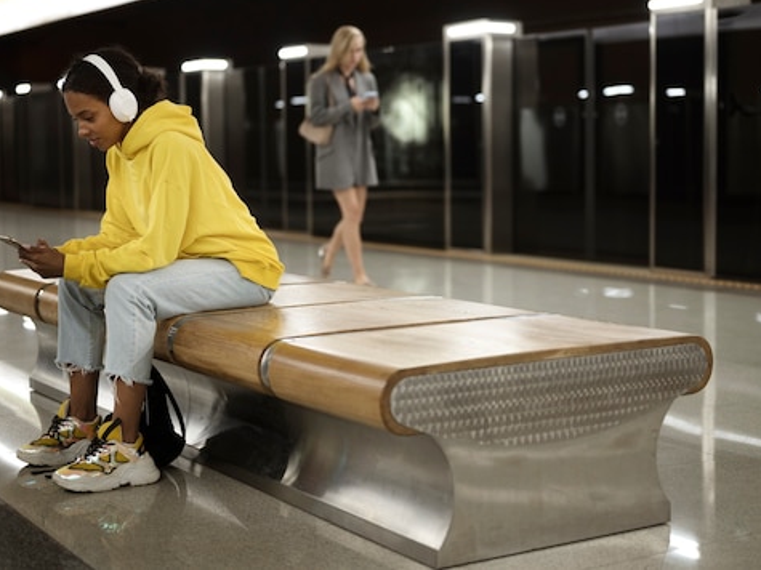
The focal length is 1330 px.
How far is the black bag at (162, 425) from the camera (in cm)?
448.4
